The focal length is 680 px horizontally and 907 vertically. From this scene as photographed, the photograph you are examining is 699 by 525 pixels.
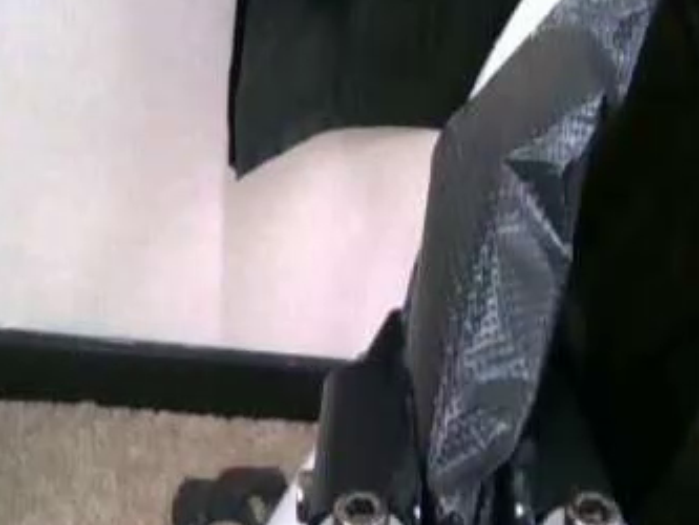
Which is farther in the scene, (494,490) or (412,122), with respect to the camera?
(412,122)

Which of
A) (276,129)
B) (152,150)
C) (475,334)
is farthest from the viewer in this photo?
(152,150)

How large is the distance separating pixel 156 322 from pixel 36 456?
0.112 meters

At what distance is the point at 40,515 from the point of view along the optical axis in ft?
1.526

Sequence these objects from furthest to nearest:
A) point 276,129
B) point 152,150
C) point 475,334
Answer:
point 152,150, point 276,129, point 475,334

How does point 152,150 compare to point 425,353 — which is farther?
point 152,150

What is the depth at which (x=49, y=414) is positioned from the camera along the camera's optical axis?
1.689ft

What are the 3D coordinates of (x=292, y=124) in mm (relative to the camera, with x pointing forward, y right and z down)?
(405, -32, -59)

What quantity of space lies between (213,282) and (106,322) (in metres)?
0.082

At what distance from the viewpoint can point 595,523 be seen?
0.275 feet

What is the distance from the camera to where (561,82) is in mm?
105

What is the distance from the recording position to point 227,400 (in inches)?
21.67

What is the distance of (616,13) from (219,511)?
45.1 centimetres

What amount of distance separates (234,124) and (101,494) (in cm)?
24.5

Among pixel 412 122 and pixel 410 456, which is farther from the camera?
pixel 412 122

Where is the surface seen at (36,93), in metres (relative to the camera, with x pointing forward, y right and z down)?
(0.419, -0.185, -0.074)

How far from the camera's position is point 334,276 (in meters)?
0.523

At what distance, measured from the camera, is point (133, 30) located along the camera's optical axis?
41.1 centimetres

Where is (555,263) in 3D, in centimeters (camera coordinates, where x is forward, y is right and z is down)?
(9.7, 3.0, 0.0)

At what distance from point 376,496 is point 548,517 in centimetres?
2.3

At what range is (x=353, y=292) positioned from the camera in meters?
0.533

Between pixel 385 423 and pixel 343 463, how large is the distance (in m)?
0.010

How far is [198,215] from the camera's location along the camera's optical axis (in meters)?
0.479
